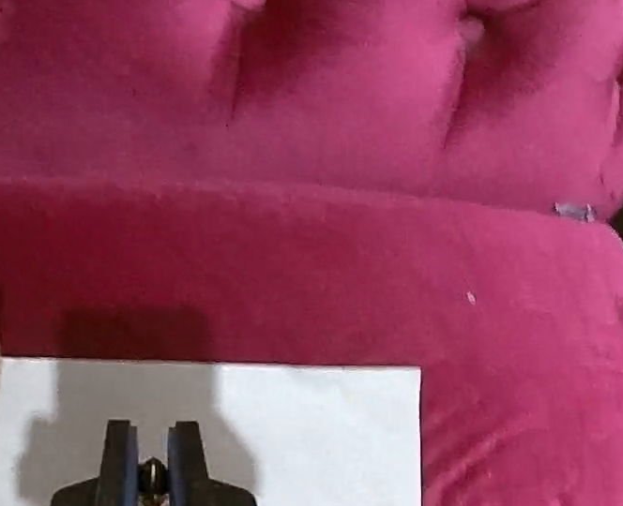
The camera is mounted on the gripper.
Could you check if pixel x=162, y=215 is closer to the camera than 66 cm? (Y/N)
Y
